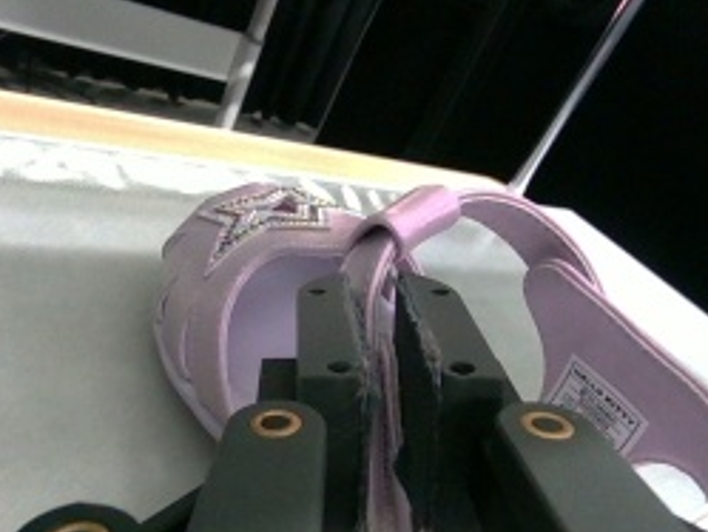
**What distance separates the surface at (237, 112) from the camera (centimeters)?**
About 195 centimeters

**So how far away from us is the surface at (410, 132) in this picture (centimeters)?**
About 167 centimeters

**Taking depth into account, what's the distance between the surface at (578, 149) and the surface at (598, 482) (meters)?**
About 1.06 meters

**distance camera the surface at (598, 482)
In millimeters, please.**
About 62 millimeters

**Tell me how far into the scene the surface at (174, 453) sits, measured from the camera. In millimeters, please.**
About 159 millimeters

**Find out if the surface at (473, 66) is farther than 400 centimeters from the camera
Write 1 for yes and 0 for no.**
0

